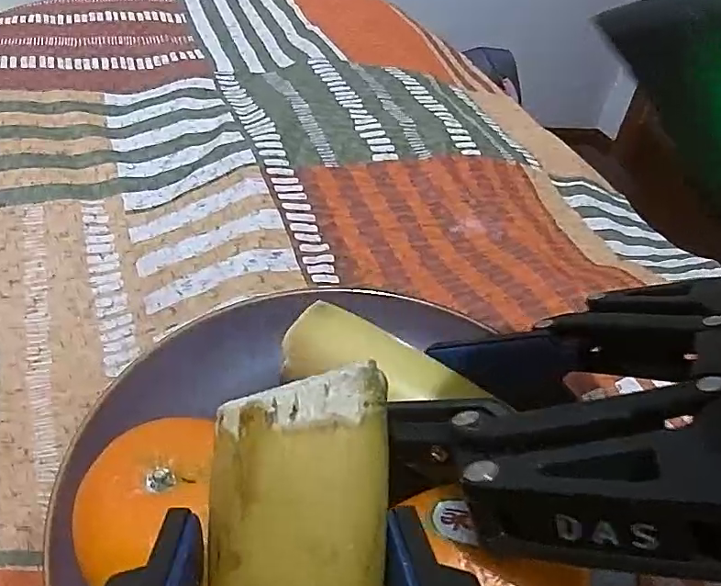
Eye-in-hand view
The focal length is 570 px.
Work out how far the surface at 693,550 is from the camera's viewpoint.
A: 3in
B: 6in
A
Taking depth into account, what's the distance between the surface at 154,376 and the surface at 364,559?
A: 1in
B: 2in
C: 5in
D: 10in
C
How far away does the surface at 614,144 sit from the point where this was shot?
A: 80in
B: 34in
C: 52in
A
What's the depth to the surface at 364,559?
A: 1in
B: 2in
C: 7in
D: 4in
D
